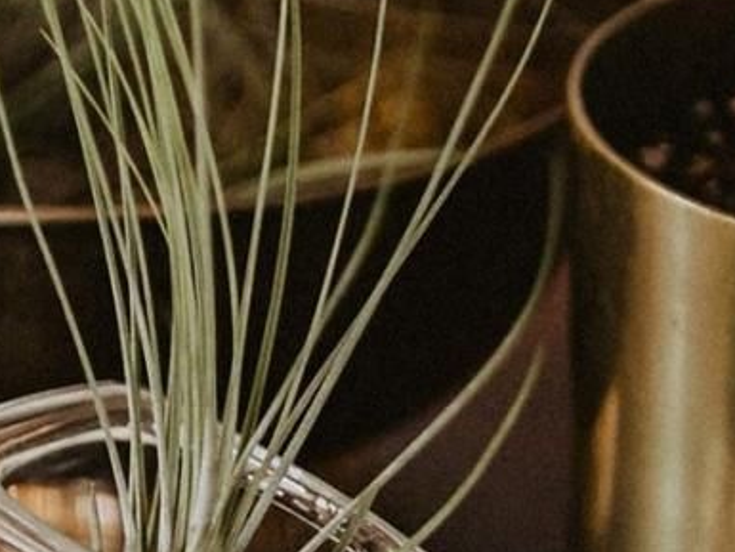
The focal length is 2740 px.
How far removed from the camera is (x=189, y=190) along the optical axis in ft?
1.91

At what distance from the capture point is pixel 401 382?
2.28 feet

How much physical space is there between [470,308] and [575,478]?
0.26 feet

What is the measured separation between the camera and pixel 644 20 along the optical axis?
65cm

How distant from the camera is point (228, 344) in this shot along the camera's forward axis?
0.65m

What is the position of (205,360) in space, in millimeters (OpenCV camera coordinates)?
(-31, 16, 530)

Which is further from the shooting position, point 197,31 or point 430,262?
point 430,262

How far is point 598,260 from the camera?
59 cm

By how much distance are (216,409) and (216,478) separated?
0.10 feet

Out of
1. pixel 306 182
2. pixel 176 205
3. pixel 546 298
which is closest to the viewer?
pixel 176 205

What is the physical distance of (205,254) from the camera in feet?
1.70

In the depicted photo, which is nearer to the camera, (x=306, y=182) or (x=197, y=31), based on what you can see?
(x=197, y=31)

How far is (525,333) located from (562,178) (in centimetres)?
17

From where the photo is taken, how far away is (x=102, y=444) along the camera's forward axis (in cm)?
58

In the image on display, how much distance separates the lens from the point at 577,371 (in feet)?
2.01

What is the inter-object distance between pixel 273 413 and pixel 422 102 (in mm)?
253

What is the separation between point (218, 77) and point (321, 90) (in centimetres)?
3

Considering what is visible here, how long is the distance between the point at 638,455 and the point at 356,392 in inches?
4.6

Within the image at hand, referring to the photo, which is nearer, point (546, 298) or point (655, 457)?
point (655, 457)

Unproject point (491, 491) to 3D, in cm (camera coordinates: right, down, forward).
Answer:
(4, 6, 79)

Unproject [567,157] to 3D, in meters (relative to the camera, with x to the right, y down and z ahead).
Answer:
(0.05, -0.03, 0.63)

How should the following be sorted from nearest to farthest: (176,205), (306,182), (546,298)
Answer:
1. (176,205)
2. (306,182)
3. (546,298)

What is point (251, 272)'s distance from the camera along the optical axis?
0.52 meters
